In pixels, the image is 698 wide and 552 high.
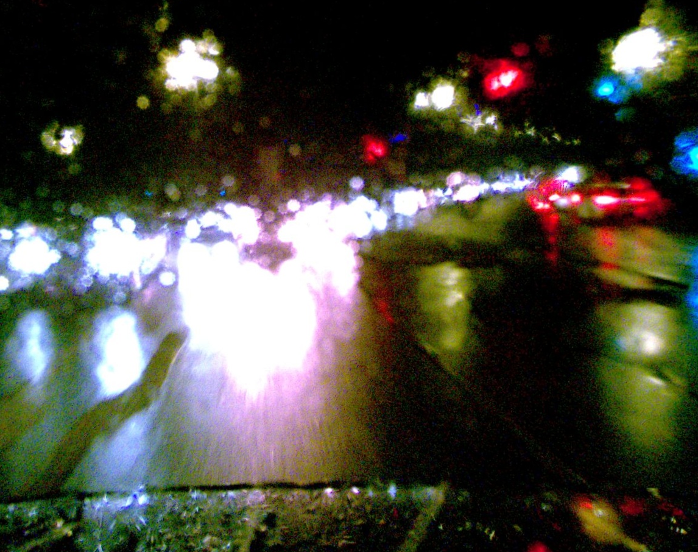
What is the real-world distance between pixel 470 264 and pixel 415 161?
31012 mm

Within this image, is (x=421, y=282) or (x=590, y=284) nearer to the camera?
(x=590, y=284)

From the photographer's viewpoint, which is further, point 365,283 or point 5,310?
point 365,283

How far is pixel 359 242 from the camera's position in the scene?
1813cm

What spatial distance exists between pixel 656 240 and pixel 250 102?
61.3 meters

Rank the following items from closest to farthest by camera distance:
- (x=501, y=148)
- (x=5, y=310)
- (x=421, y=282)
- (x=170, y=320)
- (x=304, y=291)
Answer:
(x=170, y=320) → (x=5, y=310) → (x=304, y=291) → (x=421, y=282) → (x=501, y=148)

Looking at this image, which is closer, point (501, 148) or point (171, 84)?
point (501, 148)

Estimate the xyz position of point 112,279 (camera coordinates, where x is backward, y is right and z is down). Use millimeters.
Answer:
(-8680, -3848, 93)

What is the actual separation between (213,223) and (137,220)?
37.1ft

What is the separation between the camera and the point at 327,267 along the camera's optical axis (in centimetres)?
1314

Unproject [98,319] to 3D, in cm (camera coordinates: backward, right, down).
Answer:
(-774, -362, 66)

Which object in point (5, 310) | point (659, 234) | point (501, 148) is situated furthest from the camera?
point (659, 234)

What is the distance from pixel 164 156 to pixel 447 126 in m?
49.7

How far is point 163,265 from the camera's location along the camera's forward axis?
1206cm

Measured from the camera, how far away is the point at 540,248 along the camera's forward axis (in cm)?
1281

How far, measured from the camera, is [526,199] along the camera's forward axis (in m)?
12.8

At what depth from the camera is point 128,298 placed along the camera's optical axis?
9.30 m

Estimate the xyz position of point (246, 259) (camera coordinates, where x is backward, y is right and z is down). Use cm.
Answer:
(-1519, -283, -44)

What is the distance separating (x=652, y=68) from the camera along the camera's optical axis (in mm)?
22457

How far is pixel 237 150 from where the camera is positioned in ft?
211

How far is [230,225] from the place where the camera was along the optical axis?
22025 millimetres

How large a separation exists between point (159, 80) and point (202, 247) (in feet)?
198

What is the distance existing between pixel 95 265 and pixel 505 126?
8952mm
